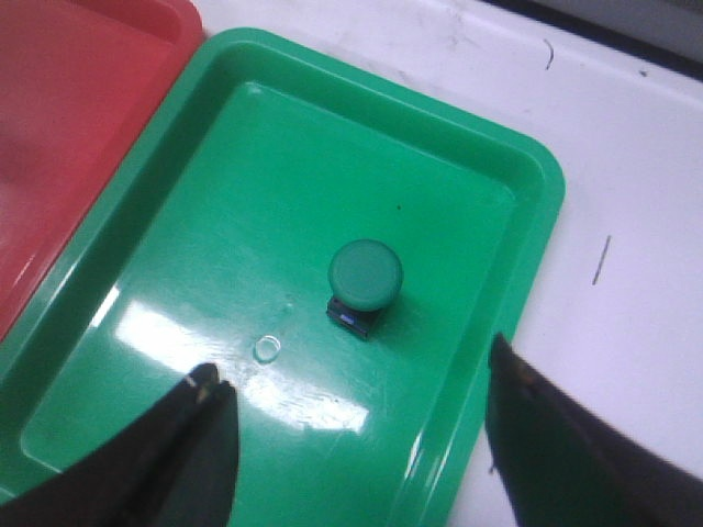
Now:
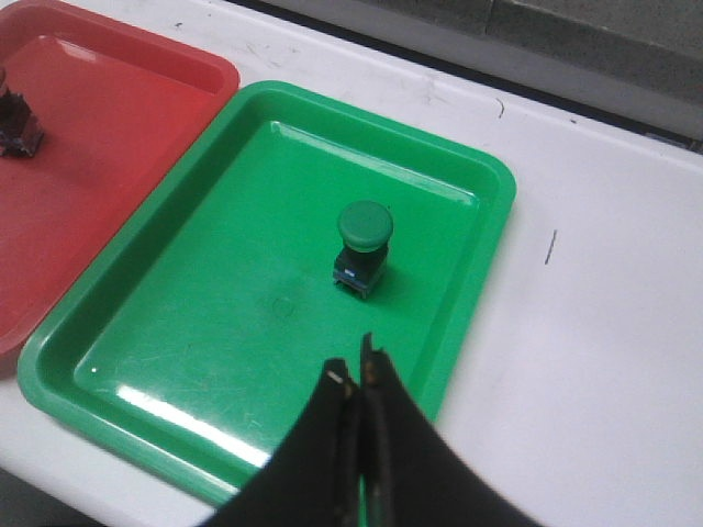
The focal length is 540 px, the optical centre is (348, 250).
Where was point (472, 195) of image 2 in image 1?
[508, 190]
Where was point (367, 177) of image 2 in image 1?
[372, 163]
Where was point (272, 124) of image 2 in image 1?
[249, 87]
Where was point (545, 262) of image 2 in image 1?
[592, 282]
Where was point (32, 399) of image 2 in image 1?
out of view
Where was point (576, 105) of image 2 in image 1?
[646, 49]
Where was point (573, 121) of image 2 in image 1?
[643, 73]
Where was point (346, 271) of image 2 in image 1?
[343, 316]
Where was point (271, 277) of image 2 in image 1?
[252, 308]
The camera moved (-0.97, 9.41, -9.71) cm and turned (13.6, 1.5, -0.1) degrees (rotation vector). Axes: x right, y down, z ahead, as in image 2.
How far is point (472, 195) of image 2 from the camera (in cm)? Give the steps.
In image 1: (508, 190)
Lens distortion: small
Corrected for the turn = (508, 190) rotated by (-13.6, -1.5, 0.1) degrees = (493, 319)
Disparity in y = 319 - 195 = 124 px
Pixels from centre = 319 - 250 = 69 px
Depth = (focal length · move down - pixels from centre · move ahead) / disparity = (540 · 9.41 - 69 · (-9.71)) / 124 = (5081.4 - (-669.99)) / 124 = 5751.39 / 124 = 46.4 cm
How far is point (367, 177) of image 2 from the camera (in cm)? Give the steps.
In image 1: (372, 163)
Lens distortion: small
Corrected for the turn = (372, 163) rotated by (-13.6, -1.5, 0.1) degrees = (358, 292)
Disparity in y = 292 - 177 = 115 px
Pixels from centre = 292 - 250 = 42 px
Depth = (focal length · move down - pixels from centre · move ahead) / disparity = (540 · 9.41 - 42 · (-9.71)) / 115 = (5081.4 - (-407.82)) / 115 = 5489.22 / 115 = 47.7 cm
